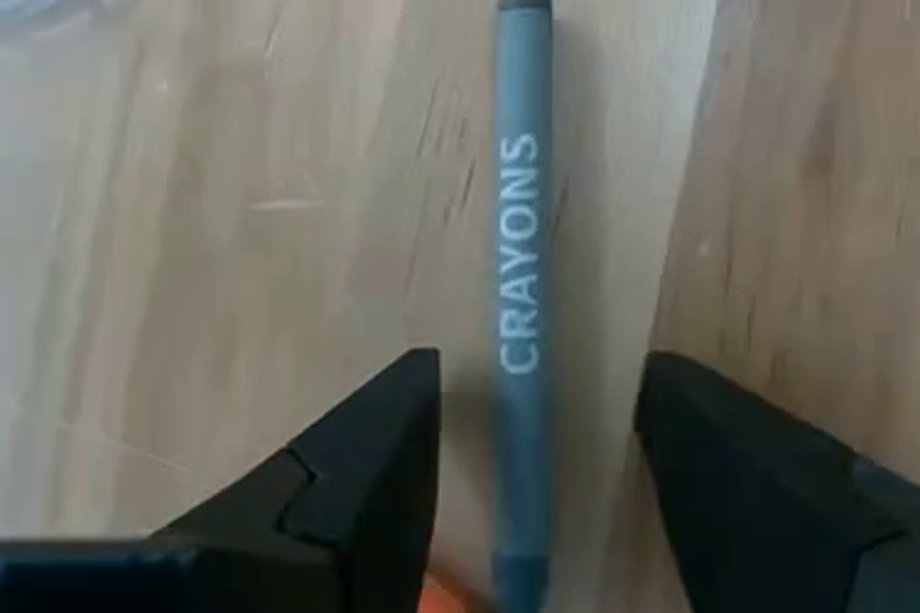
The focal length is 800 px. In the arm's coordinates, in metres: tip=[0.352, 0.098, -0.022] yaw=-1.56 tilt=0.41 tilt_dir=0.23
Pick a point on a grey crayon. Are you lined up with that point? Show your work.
Grey crayon: pixel (521, 305)
Where the gripper would land: (560, 391)
Error right in the image ≈ -0.005 m
Error up in the image ≈ 0.012 m
Image right, in the arm's axes = (cos(yaw), sin(yaw)) = (cos(-1.56), sin(-1.56)) = (0.011, -1.000)
Image up, in the arm's axes = (-sin(yaw), cos(yaw)) = (1.000, 0.011)
Move = error right × image right + error up × image up = -0.005 × (0.011, -1.000) + 0.012 × (1.000, 0.011) = (0.012, 0.005) m
Goal = tip + move = (0.352, 0.098) + (0.012, 0.005) = (0.364, 0.103) m
Distance to move = √(0.012² + 0.005²) = 0.013 m
Lined up (within 0.02 m)? 0.013 < 0.02, so yes
